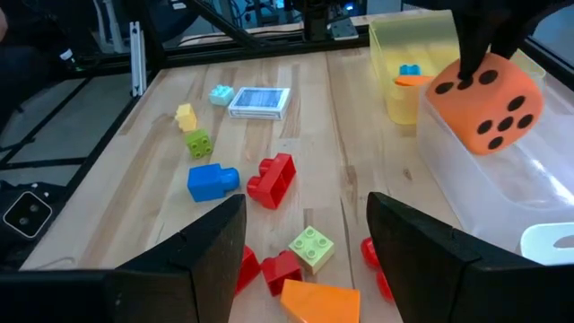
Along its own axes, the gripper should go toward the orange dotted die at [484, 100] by 18.3 cm to the right and 1.2 cm up.
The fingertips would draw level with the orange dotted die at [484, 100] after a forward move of 18.8 cm.
